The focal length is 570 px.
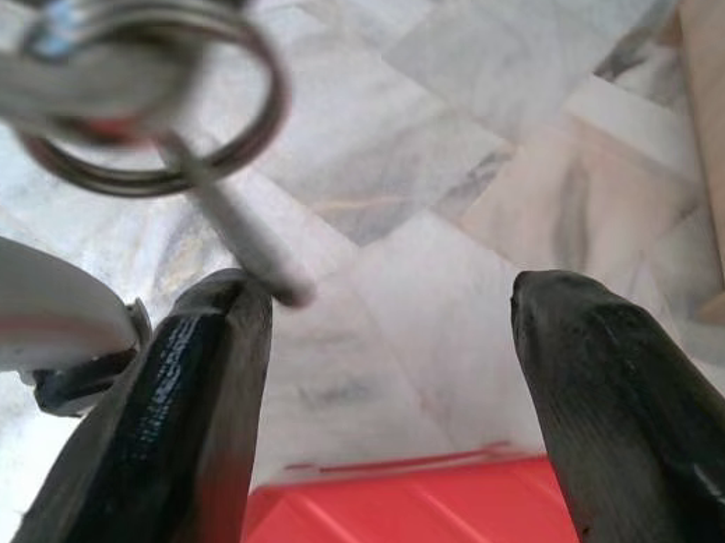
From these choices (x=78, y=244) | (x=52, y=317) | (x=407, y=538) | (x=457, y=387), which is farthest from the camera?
(x=78, y=244)

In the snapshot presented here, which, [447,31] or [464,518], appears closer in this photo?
[464,518]

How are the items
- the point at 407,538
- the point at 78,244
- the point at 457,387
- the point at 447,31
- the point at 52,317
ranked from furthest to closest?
the point at 447,31
the point at 78,244
the point at 457,387
the point at 52,317
the point at 407,538

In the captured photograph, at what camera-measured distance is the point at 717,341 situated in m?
0.828

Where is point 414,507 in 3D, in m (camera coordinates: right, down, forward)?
(0.030, 0.138, 0.326)

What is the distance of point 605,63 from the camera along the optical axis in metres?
1.006

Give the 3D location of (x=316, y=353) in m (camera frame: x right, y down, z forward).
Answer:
(-0.067, 0.120, 0.818)

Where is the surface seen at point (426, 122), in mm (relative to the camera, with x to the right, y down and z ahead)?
(112, -260, 969)

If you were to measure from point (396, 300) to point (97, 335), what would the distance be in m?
0.472

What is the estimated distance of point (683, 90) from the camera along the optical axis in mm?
979

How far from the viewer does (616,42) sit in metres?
1.024

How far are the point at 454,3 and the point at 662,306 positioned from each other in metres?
0.681

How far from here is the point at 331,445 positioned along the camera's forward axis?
2.520 ft

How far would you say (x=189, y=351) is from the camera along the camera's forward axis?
2.65 inches

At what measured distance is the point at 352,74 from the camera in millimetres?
1012

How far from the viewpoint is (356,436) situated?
77.2 centimetres

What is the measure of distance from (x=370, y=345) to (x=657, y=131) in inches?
24.53

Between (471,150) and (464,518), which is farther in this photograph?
(471,150)

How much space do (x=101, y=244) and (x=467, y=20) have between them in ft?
2.528

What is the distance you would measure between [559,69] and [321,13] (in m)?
0.461

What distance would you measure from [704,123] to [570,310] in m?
0.948

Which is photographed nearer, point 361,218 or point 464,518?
point 464,518

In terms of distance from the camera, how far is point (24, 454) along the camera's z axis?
763 mm
